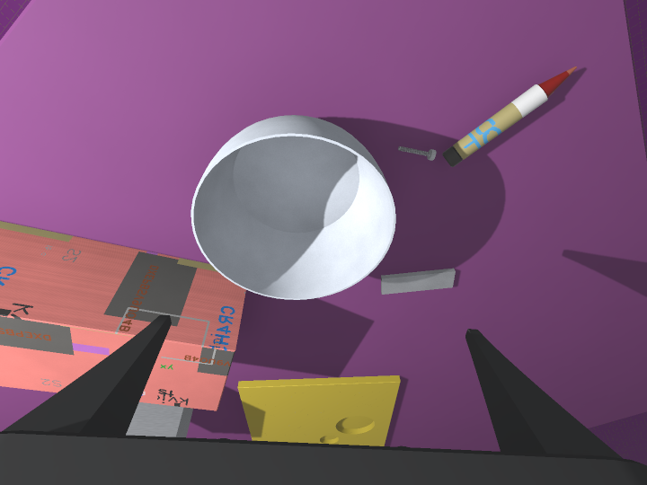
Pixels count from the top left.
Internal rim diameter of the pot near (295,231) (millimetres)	114
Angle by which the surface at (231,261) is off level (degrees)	87
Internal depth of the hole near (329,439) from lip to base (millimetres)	6
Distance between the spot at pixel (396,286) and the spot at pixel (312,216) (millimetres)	108
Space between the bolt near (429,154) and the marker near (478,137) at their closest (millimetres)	5
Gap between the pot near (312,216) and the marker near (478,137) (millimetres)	50
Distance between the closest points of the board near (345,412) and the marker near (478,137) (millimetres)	272
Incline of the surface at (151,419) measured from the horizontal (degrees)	90
